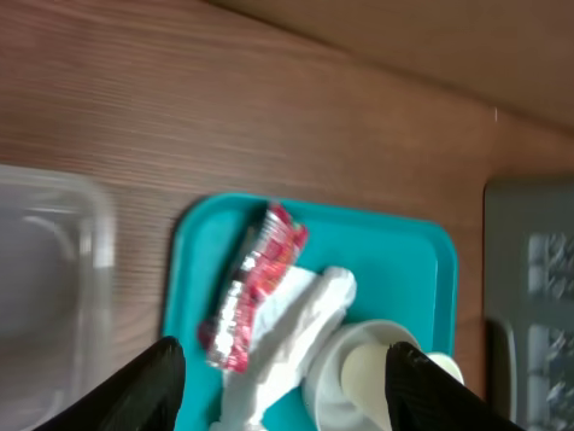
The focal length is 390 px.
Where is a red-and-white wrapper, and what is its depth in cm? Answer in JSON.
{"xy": [281, 239], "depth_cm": 31.5}
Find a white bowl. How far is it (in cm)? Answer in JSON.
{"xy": [338, 417], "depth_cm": 35.8}
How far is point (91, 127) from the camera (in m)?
0.286
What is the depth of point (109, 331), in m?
0.284
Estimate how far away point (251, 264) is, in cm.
30.1
